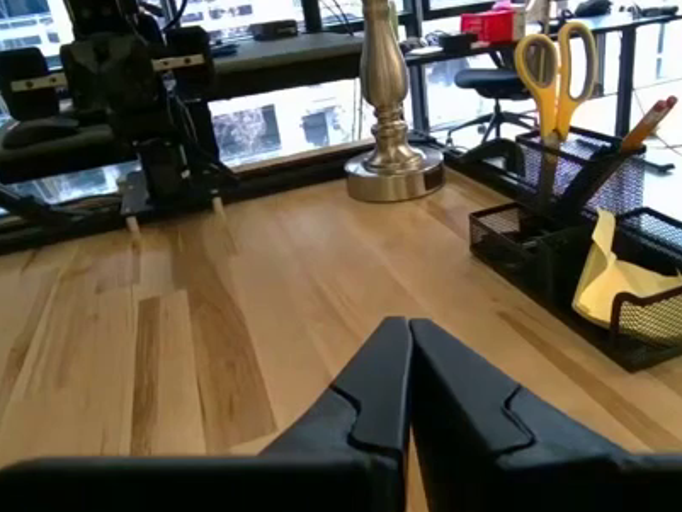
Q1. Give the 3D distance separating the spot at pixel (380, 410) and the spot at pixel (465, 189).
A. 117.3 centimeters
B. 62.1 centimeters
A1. B.

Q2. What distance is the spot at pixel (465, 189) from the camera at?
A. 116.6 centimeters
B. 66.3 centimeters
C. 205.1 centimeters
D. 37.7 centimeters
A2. B.

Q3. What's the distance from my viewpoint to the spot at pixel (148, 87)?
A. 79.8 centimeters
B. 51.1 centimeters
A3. B.

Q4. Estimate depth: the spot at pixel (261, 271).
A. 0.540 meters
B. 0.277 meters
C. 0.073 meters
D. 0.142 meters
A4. A.

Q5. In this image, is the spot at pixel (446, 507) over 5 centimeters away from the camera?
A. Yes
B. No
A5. A.

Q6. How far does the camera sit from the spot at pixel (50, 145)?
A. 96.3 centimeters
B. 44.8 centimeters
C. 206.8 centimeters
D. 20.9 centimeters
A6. A.

